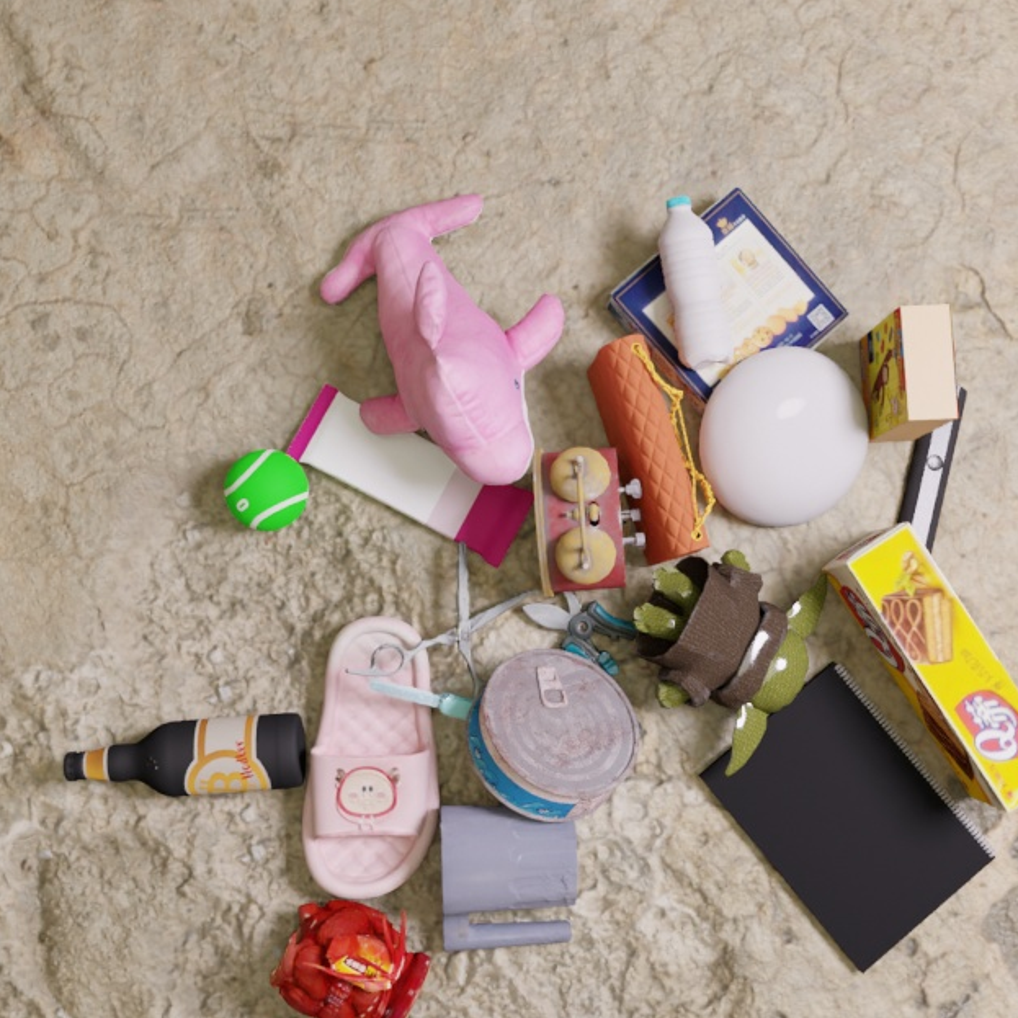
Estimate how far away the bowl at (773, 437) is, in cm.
121.1
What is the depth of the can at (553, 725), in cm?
116.6
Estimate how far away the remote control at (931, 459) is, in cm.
125.6
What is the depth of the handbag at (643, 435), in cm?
119.4
